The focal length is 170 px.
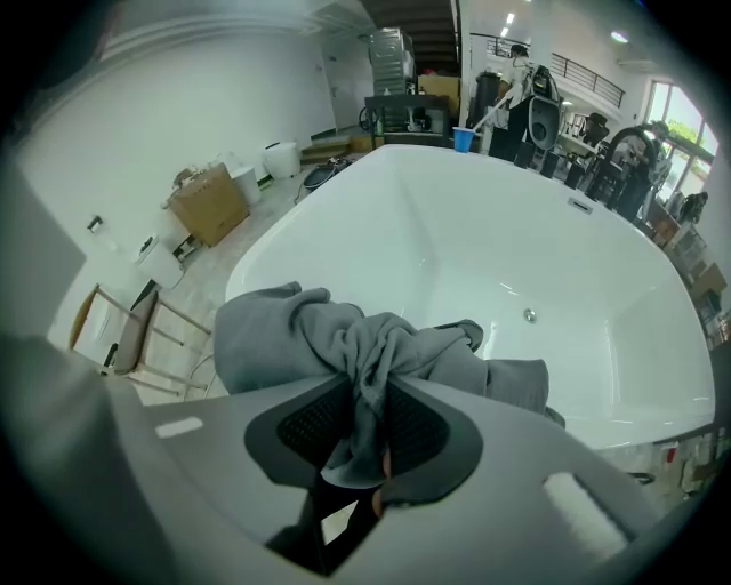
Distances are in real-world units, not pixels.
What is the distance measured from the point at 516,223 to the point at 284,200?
6.596 feet

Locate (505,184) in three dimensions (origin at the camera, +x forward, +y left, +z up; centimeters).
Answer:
(41.3, -43.4, 33.4)

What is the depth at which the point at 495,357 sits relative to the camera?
0.508 meters

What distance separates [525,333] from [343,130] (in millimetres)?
4389

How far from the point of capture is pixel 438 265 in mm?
710

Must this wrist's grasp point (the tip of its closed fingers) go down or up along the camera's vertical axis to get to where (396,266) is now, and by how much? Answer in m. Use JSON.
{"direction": "up", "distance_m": 0.126}

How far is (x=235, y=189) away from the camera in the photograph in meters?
1.341

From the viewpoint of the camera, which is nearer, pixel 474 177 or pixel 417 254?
pixel 474 177

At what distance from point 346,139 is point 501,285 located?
3105 mm

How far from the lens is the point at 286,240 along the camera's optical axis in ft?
0.871

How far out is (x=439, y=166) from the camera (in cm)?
47.4

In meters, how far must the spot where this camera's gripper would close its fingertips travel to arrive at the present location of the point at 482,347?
0.610

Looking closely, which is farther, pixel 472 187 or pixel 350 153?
pixel 350 153

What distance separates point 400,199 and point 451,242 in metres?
0.267

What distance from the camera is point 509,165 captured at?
1.246 feet

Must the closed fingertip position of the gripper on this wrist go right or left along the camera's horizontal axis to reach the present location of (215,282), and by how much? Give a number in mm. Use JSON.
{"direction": "left", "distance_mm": 1208}

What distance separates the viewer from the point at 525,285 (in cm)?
57.2

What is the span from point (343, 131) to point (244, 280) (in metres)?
4.103

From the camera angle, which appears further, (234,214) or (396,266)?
(234,214)

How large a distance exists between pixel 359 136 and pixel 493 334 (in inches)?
125.36

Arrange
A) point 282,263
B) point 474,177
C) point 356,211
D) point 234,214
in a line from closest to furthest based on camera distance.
point 282,263, point 356,211, point 474,177, point 234,214

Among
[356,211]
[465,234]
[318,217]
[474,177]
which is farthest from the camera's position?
[465,234]

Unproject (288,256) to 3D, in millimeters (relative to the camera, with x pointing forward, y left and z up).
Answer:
(269, 136, 54)

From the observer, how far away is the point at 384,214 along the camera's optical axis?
0.484 metres

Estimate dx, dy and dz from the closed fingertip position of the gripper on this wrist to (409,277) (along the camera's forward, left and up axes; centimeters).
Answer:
(51.9, -15.5, 9.7)

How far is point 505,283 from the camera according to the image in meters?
0.616

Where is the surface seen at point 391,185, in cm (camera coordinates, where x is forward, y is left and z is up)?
(50.7, -7.0, 33.6)
